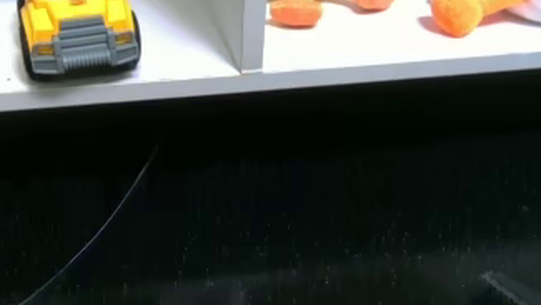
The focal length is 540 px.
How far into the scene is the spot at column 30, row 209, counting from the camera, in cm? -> About 32.9cm.
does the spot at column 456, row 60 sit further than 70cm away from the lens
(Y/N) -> N.
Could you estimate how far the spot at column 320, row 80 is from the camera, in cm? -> About 30.7cm.
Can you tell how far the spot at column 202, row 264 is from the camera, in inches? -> About 12.0in.
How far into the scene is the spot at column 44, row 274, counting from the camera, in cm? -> About 28.7cm.
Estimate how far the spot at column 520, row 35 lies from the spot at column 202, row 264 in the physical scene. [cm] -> About 23.8cm.
